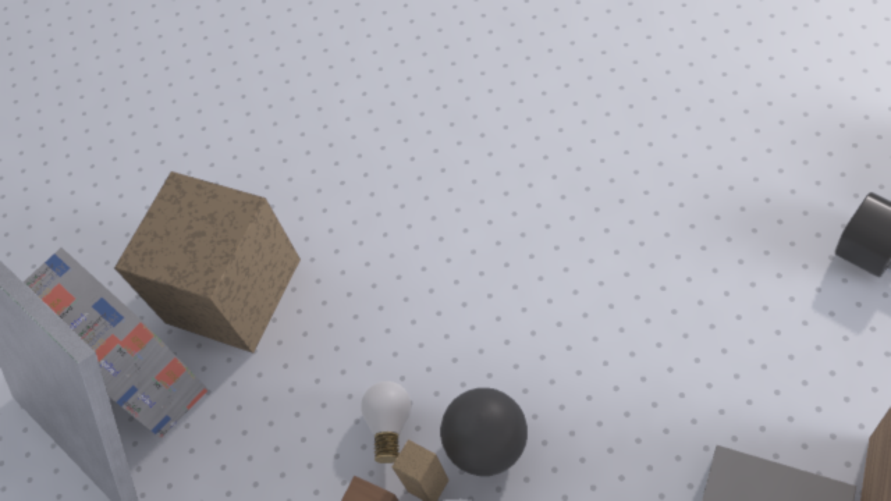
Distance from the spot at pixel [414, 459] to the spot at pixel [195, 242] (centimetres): 20.9
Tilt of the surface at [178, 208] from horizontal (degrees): 0
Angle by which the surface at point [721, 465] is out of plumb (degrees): 90
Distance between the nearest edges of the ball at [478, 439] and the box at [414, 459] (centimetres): 0.7
